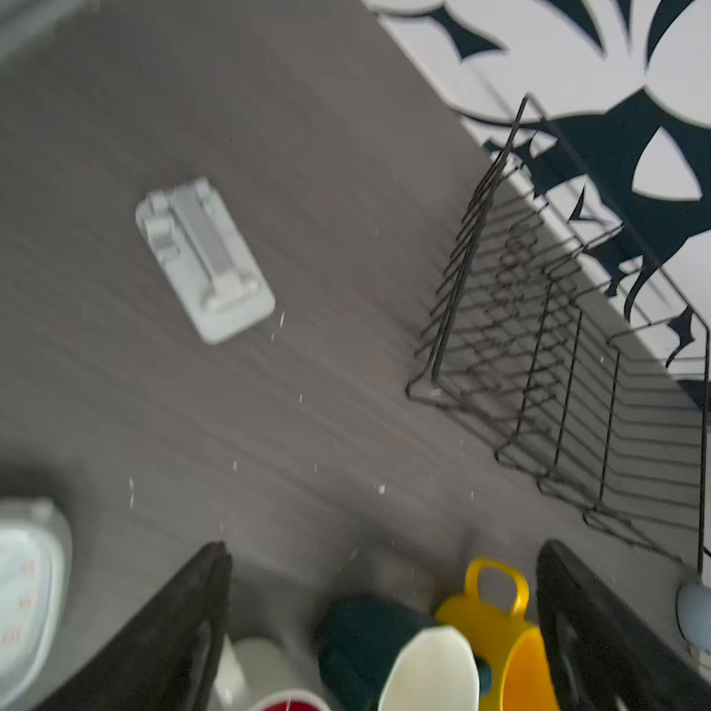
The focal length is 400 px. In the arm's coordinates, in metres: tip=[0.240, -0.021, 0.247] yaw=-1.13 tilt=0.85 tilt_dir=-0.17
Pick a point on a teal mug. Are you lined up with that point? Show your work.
Teal mug: at (394, 662)
Where the gripper would land if it went straight down: (194, 472)
Error right in the image ~ 0.101 m
Error up in the image ~ -0.101 m
Image right, in the arm's axes = (cos(yaw), sin(yaw)) = (cos(-1.13), sin(-1.13)) = (0.427, -0.904)
Image up, in the arm's axes = (-sin(yaw), cos(yaw)) = (0.904, 0.427)
Move = error right * image right + error up * image up = 0.101 * (0.427, -0.904) + (-0.101) * (0.904, 0.427) = (-0.048, -0.134) m
Target = tip + move = (0.240, -0.021) + (-0.048, -0.134) = (0.192, -0.155) m
Distance to move = sqrt((-0.048)**2 + (-0.134)**2) = 0.142 m
Lined up (within 0.02 m)? 0.142 >= 0.02, so no
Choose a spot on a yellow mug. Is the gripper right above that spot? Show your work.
Yellow mug: at (505, 638)
Where the gripper would land if it went straight down: (194, 472)
Error right in the image ~ 0.227 m
Error up in the image ~ -0.127 m
Image right, in the arm's axes = (cos(yaw), sin(yaw)) = (cos(-1.13), sin(-1.13)) = (0.427, -0.904)
Image up, in the arm's axes = (-sin(yaw), cos(yaw)) = (0.904, 0.427)
Move = error right * image right + error up * image up = 0.227 * (0.427, -0.904) + (-0.127) * (0.904, 0.427) = (-0.018, -0.259) m
Target = tip + move = (0.240, -0.021) + (-0.018, -0.259) = (0.222, -0.280) m
Distance to move = sqrt((-0.018)**2 + (-0.259)**2) = 0.260 m
Lined up (within 0.02 m)? 0.260 >= 0.02, so no
